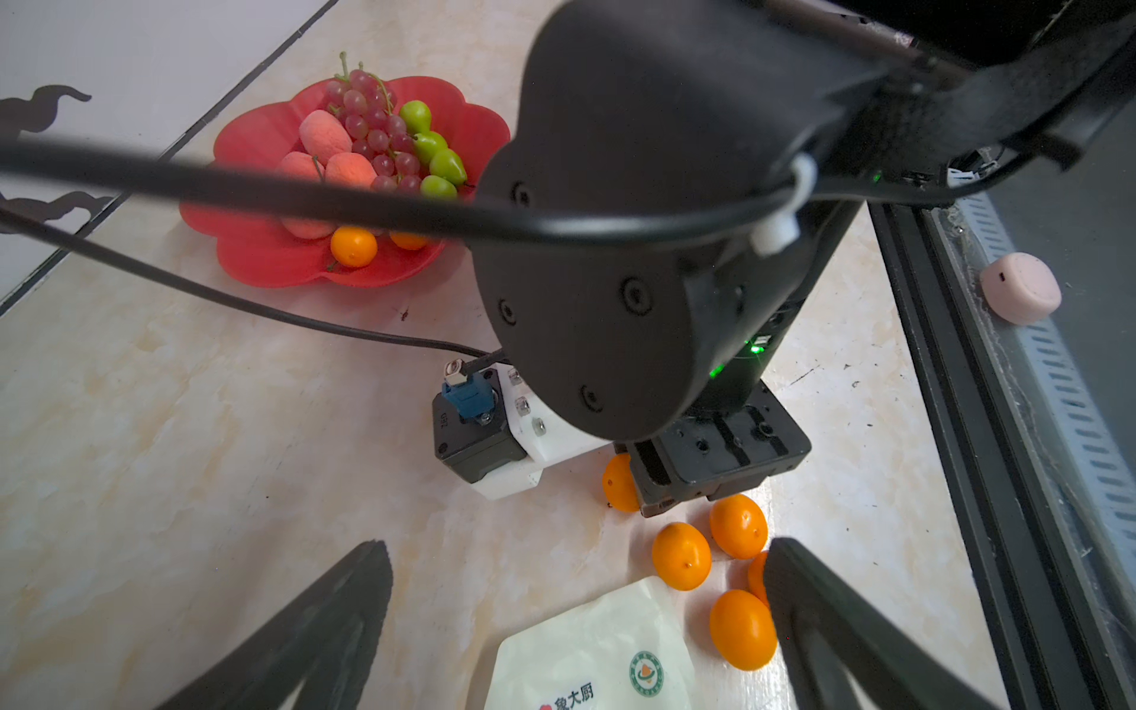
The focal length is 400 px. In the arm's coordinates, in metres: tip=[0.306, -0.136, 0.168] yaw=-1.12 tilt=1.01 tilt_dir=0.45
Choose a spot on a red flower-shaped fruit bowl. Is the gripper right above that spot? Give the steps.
Red flower-shaped fruit bowl: pixel (270, 260)
Where the gripper would land: (571, 583)
Error right in the image ≈ -0.228 m
Error up in the image ≈ 0.201 m
Image right, in the arm's axes = (cos(yaw), sin(yaw)) = (cos(-1.12), sin(-1.12)) = (0.436, -0.900)
Image up, in the arm's axes = (-sin(yaw), cos(yaw)) = (0.900, 0.436)
Move = error right × image right + error up × image up = -0.228 × (0.436, -0.900) + 0.201 × (0.900, 0.436) = (0.081, 0.293) m
Goal = tip + move = (0.306, -0.136) + (0.081, 0.293) = (0.387, 0.157) m
Length of the move = √(0.081² + 0.293²) = 0.304 m
Lined up (within 0.02 m)? 0.304 ≥ 0.02, so no
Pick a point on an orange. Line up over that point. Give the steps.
Orange: pixel (680, 551)
Where the gripper would land: (571, 583)
Error right in the image ≈ 0.061 m
Error up in the image ≈ 0.013 m
Image right, in the arm's axes = (cos(yaw), sin(yaw)) = (cos(-1.12), sin(-1.12)) = (0.436, -0.900)
Image up, in the arm's axes = (-sin(yaw), cos(yaw)) = (0.900, 0.436)
Move = error right × image right + error up × image up = 0.061 × (0.436, -0.900) + 0.013 × (0.900, 0.436) = (0.038, -0.049) m
Goal = tip + move = (0.306, -0.136) + (0.038, -0.049) = (0.344, -0.185) m
Length of the move = √(0.038² + (-0.049)²) = 0.062 m
Lined up before the move (within 0.02 m)? 0.062 ≥ 0.02, so no
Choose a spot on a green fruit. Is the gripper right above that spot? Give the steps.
Green fruit: pixel (447, 166)
Where the gripper would land: (571, 583)
Error right in the image ≈ -0.110 m
Error up in the image ≈ 0.309 m
Image right, in the arm's axes = (cos(yaw), sin(yaw)) = (cos(-1.12), sin(-1.12)) = (0.436, -0.900)
Image up, in the arm's axes = (-sin(yaw), cos(yaw)) = (0.900, 0.436)
Move = error right × image right + error up × image up = -0.110 × (0.436, -0.900) + 0.309 × (0.900, 0.436) = (0.230, 0.234) m
Goal = tip + move = (0.306, -0.136) + (0.230, 0.234) = (0.536, 0.098) m
Length of the move = √(0.230² + 0.234²) = 0.328 m
Lined up (within 0.02 m)? 0.328 ≥ 0.02, so no
